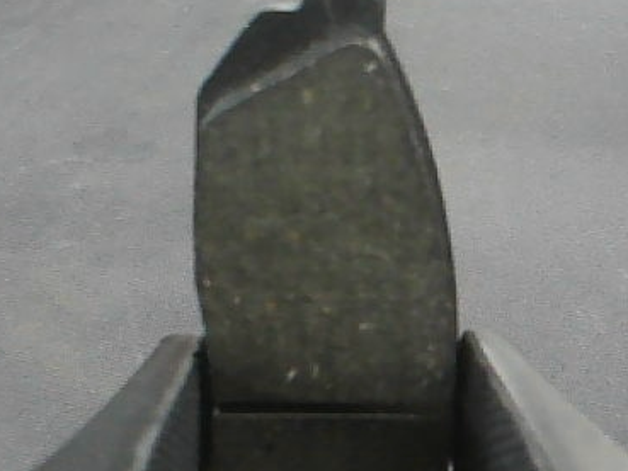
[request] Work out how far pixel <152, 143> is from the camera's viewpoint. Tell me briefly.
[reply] About 66.0 centimetres from the camera.
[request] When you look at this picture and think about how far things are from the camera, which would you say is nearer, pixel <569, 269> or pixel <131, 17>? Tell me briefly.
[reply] Pixel <569, 269> is in front.
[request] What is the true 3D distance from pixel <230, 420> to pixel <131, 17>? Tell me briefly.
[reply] Looks like 77.3 centimetres.
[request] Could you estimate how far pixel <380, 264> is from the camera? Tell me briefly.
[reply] Pixel <380, 264> sits about 11.3 centimetres away.
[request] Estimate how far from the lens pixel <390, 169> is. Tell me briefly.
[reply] It's 10.9 centimetres away.
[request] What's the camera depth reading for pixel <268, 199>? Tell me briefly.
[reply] 11.0 centimetres, roughly.
